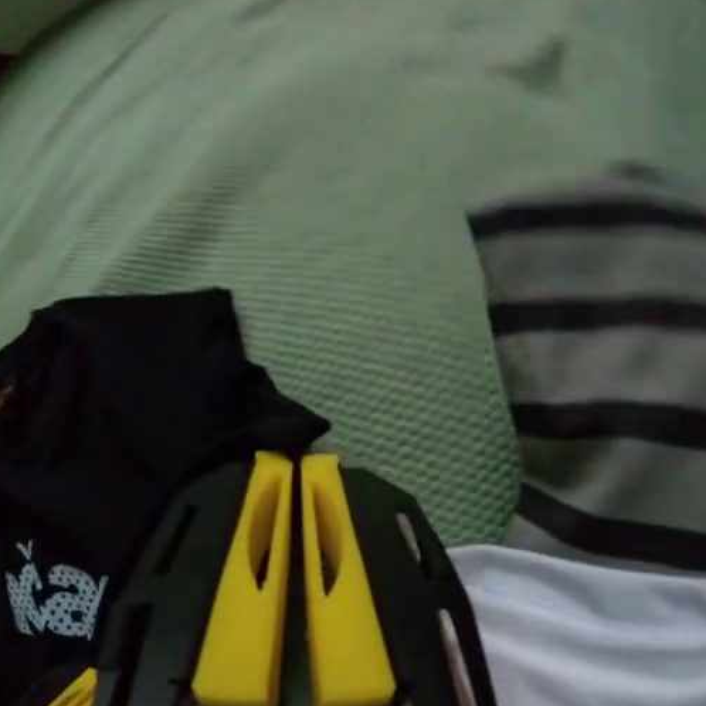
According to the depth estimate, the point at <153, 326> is 305 millimetres from the camera.
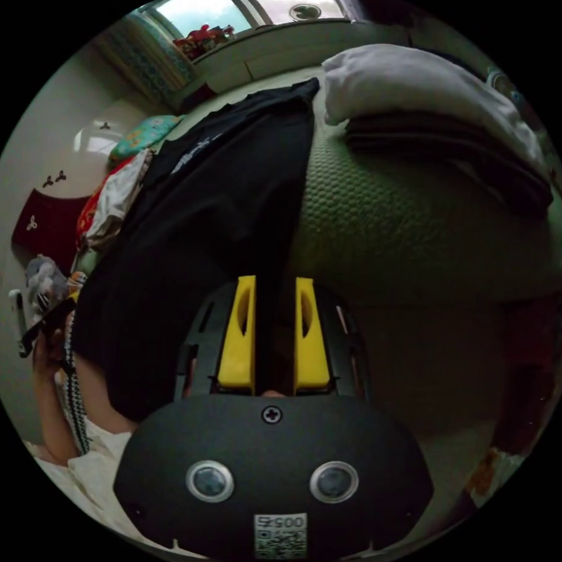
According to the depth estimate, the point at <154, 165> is 423 millimetres from the camera.
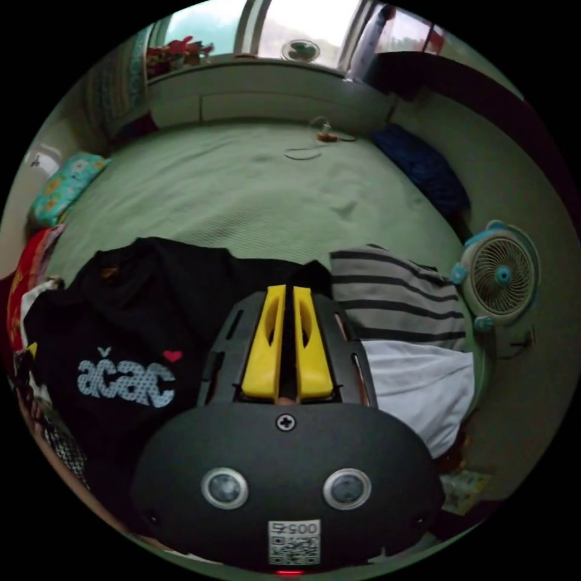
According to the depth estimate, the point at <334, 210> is 436 millimetres from the camera.
